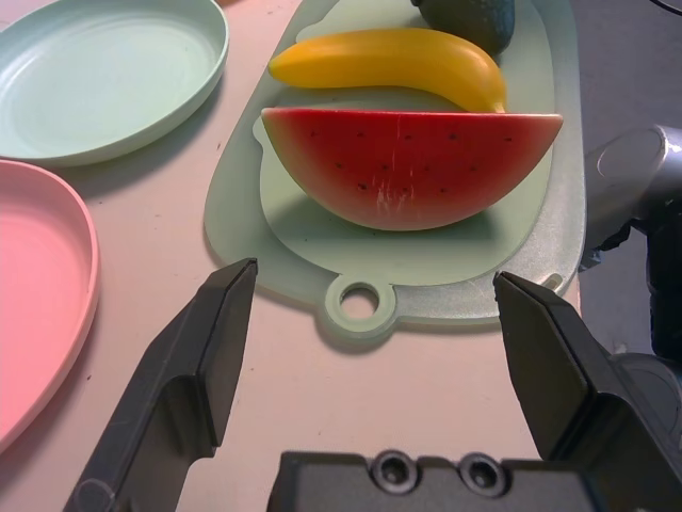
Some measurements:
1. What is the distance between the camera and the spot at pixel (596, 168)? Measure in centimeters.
The camera is 44.2 centimetres from the spot at pixel (596, 168).
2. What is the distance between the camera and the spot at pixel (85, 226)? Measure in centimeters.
The camera is 22.8 centimetres from the spot at pixel (85, 226).
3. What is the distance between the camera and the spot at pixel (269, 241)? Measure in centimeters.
The camera is 23.4 centimetres from the spot at pixel (269, 241).
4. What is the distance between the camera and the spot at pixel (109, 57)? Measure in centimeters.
The camera is 33.7 centimetres from the spot at pixel (109, 57).
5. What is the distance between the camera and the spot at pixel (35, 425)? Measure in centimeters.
The camera is 20.3 centimetres from the spot at pixel (35, 425).
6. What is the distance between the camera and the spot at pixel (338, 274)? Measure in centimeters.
The camera is 21.7 centimetres from the spot at pixel (338, 274).
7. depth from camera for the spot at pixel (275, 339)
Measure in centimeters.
Maybe 20.8 centimetres.
